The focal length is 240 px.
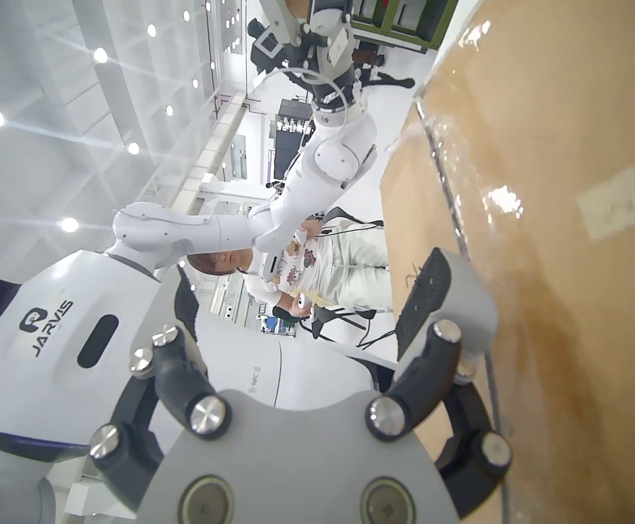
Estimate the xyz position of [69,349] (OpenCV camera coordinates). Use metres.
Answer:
(-0.290, 0.117, 0.270)

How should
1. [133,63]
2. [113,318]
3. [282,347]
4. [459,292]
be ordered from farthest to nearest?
[133,63]
[282,347]
[113,318]
[459,292]

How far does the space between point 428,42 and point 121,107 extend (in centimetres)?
441.5

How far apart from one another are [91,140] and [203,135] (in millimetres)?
2616

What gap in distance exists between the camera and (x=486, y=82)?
0.124 metres

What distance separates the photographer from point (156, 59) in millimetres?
3844

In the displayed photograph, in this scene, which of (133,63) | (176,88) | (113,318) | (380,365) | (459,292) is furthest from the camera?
(176,88)

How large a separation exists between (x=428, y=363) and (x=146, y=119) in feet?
17.755

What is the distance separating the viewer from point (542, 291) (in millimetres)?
87

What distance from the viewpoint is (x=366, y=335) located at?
6.846ft

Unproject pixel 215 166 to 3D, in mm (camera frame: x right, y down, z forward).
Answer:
(-2194, -2054, 5530)

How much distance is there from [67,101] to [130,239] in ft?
13.572

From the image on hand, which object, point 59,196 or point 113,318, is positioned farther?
point 59,196

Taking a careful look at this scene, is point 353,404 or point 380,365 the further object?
point 380,365

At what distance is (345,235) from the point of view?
3.346 ft

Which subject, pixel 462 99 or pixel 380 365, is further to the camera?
pixel 380 365

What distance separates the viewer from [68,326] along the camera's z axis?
27.6 cm

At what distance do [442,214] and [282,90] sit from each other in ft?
19.576

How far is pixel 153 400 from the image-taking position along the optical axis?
72 mm

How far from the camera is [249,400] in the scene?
0.060 meters

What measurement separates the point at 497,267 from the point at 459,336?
6.6 centimetres

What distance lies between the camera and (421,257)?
0.609 feet

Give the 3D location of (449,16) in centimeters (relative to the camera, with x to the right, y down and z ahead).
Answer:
(72.8, -121.3, 107.0)
